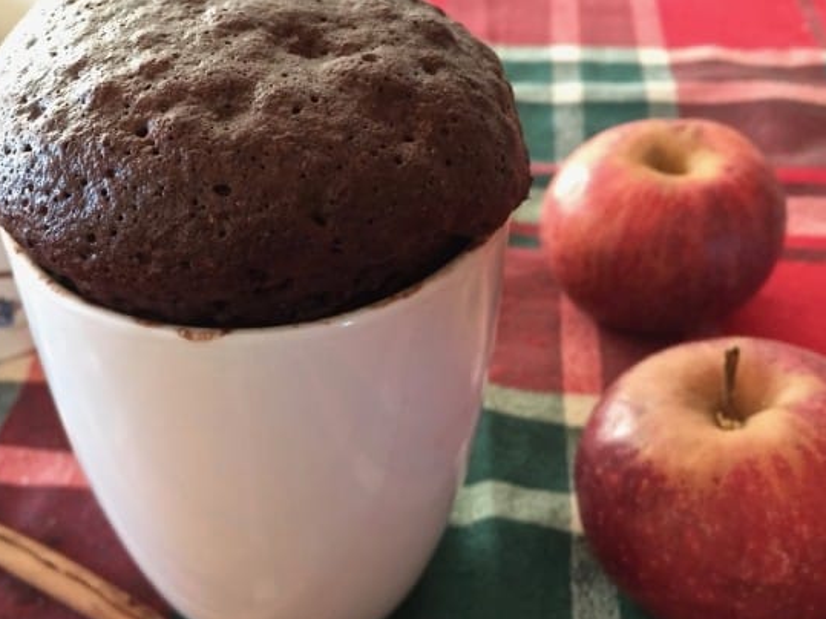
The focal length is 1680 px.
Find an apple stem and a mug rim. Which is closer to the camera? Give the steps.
Apple stem: pixel (730, 393), depth ~ 36.2 cm
Mug rim: pixel (265, 330), depth ~ 28.4 cm
Comparison: 28.4 < 36.2
Closer: mug rim
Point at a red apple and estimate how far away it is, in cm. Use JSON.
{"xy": [664, 224], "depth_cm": 42.0}
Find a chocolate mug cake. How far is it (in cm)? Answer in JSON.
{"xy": [245, 134], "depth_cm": 28.2}
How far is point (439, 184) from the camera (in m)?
0.28
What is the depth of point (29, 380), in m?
0.43
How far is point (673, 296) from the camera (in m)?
0.42
